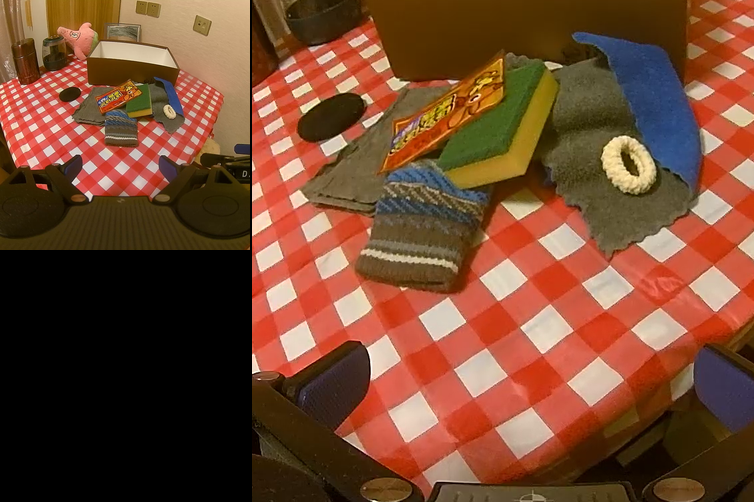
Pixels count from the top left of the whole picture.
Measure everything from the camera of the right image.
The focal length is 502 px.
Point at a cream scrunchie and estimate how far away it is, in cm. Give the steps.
Position in the image: (628, 164)
Endpoints: (611, 140), (646, 192)
Size in pixels = sqrt((646 - 611)**2 + (192 - 140)**2) = 63 px
Actual size ~ 5.1 cm
Distance = focal length * actual size / size in pixels = 502 * 5.1 / 63 = 40.6 cm
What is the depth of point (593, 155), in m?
0.405
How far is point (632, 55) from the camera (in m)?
0.408
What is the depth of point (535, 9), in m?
0.443
